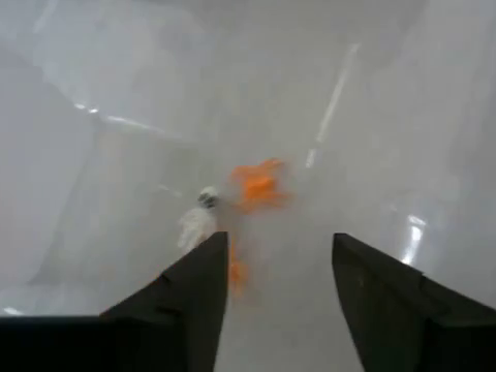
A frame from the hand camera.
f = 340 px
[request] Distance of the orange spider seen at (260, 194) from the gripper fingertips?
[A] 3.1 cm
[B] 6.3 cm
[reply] B
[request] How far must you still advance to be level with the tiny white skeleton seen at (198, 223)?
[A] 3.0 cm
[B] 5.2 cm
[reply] B
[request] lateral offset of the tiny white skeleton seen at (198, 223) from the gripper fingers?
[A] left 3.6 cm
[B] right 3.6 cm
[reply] A
